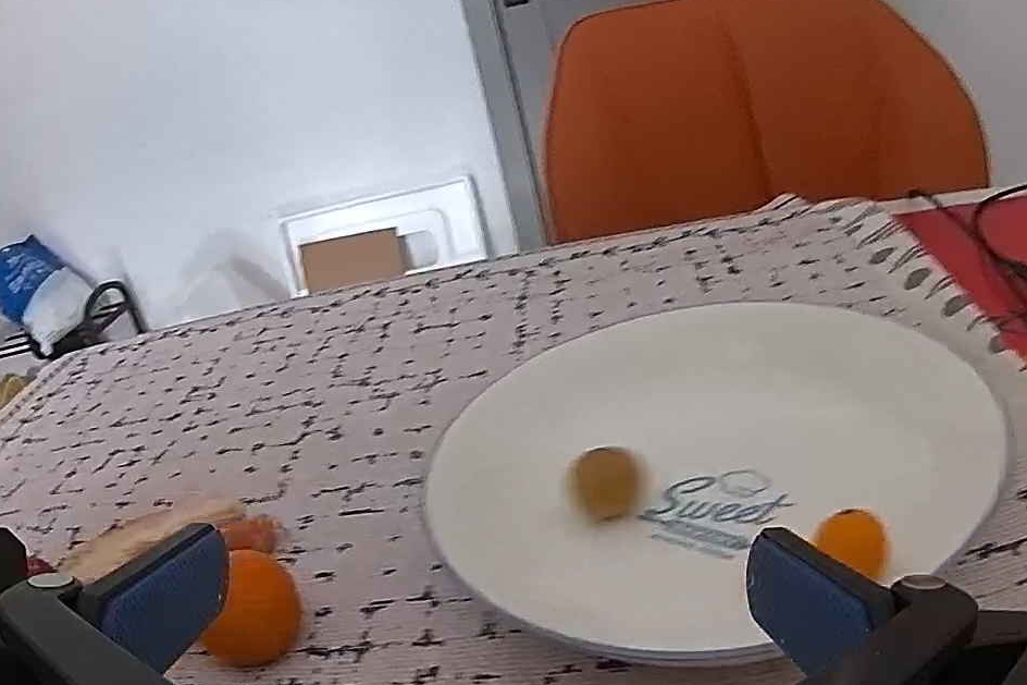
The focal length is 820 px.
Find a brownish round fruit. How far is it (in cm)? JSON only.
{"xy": [608, 475], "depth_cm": 29.2}
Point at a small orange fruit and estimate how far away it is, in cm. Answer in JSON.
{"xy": [257, 623], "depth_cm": 26.0}
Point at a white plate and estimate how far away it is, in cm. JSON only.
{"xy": [759, 411], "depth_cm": 32.4}
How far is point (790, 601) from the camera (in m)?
0.108
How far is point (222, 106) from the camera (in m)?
1.797
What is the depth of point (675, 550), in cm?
27.1
